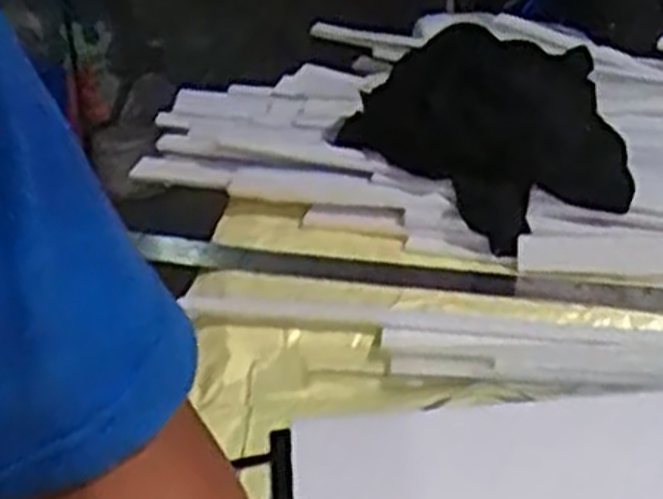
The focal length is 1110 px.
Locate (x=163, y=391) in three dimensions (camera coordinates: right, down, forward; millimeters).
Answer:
(-52, 44, 350)

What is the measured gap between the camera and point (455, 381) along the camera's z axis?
2.162 ft

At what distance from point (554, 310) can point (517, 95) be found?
0.540 ft

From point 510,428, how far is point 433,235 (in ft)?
0.65

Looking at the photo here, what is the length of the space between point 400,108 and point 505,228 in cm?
12.6

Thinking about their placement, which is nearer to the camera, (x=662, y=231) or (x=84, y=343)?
(x=84, y=343)

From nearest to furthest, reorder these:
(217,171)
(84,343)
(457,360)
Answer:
(84,343) < (457,360) < (217,171)

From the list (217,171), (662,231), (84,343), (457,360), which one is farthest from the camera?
(217,171)

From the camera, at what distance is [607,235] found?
2.464 feet

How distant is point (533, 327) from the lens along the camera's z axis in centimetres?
71.1

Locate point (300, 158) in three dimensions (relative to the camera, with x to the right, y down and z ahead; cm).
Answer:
(-2.3, -6.9, 85.5)

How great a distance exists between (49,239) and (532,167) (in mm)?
509

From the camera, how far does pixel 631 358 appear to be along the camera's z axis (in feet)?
2.24

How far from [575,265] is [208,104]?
36.7 cm

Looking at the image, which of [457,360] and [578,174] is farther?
[578,174]

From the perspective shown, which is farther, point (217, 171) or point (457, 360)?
point (217, 171)

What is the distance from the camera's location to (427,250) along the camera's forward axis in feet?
2.55

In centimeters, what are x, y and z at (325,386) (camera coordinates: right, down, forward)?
(-0.3, 8.3, 67.5)

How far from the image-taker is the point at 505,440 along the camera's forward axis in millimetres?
617

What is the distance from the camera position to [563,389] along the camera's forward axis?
2.141 ft

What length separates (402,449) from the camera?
2.020 feet

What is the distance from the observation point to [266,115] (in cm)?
93.2

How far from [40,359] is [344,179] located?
0.51m
